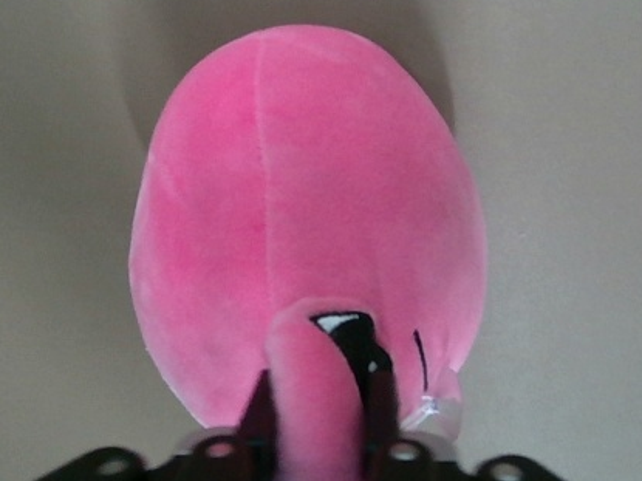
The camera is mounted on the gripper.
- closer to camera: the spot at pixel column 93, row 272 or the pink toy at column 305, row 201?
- The pink toy at column 305, row 201.
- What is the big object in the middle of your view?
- It is a pink plush toy.
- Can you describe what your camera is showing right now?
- A pink plush toy with black and white stitched details sits between my dark gripper fingers against a plain greyish surface.
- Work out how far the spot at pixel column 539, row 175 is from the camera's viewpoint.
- About 0.280 m.
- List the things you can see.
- Pink plush toy, dark gripper fingers, plain greyish surface
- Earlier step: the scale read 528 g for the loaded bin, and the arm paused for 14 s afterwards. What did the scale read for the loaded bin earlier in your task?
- 528 g
